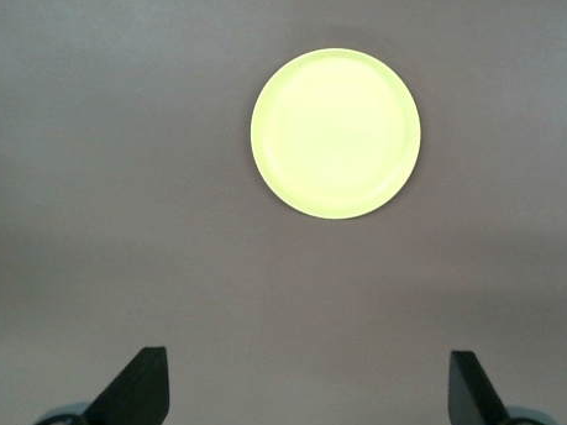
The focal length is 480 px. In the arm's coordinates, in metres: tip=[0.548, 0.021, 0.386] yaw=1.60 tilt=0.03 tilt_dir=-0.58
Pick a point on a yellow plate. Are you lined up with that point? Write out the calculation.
Yellow plate: at (335, 119)
Where the gripper would land: (337, 194)
Offset right in the picture: about -0.002 m
Offset up in the picture: about 0.084 m
Picture right, in the arm's axes = (cos(yaw), sin(yaw)) = (cos(1.60), sin(1.60)) = (-0.029, 1.000)
Picture up, in the arm's axes = (-sin(yaw), cos(yaw)) = (-1.000, -0.029)
Move = offset right * picture right + offset up * picture up = -0.002 * (-0.029, 1.000) + 0.084 * (-1.000, -0.029) = (-0.084, -0.004) m
Target = tip + move = (0.548, 0.021) + (-0.084, -0.004) = (0.464, 0.017) m
Length of the move = sqrt((-0.084)^2 + (-0.004)^2) = 0.084 m
Lined up (within 0.02 m)? 0.084 >= 0.02, so no
